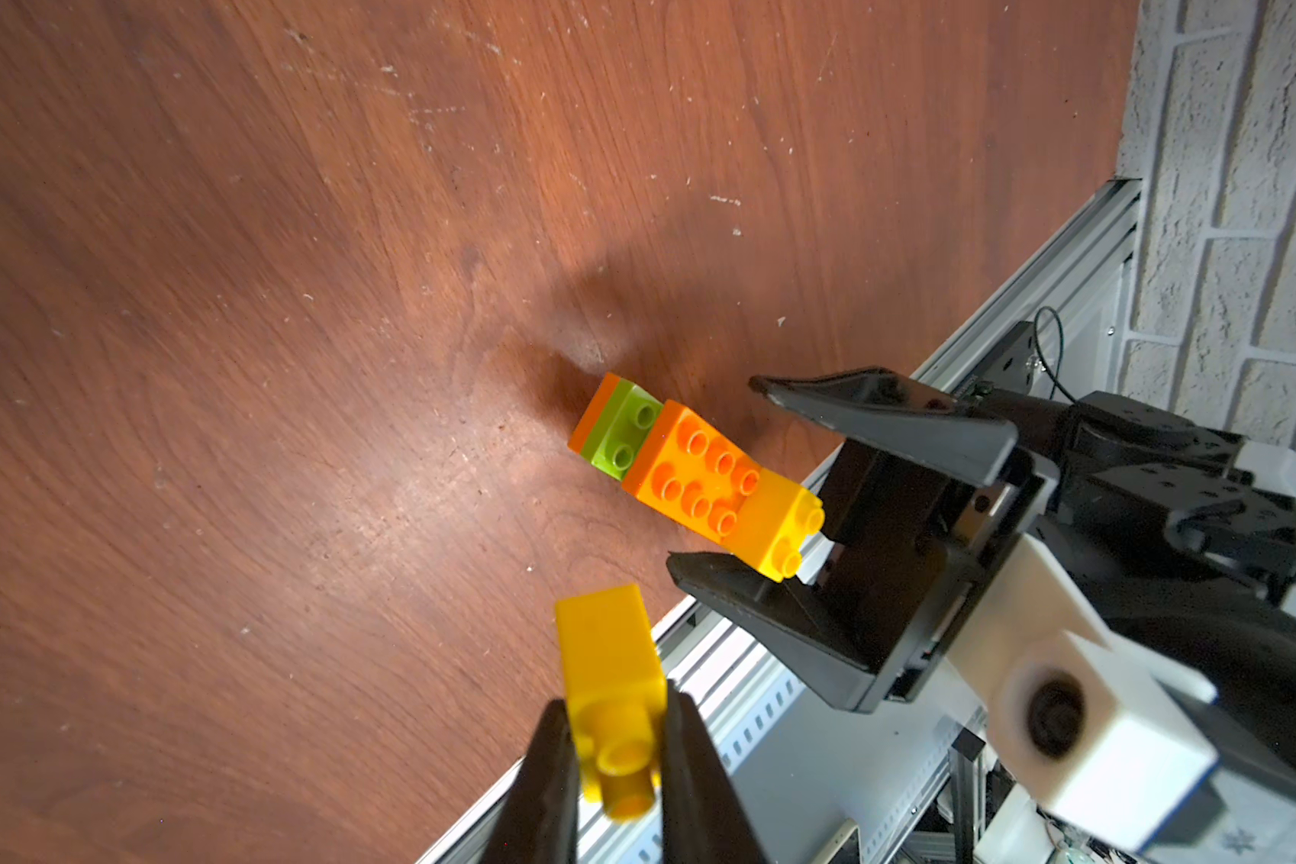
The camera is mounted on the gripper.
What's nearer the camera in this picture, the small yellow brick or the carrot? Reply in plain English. Between the small yellow brick and the carrot, the one that comes first in depth is the small yellow brick.
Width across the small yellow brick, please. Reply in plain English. Width-wise, the small yellow brick comes in at 0.5 inches.
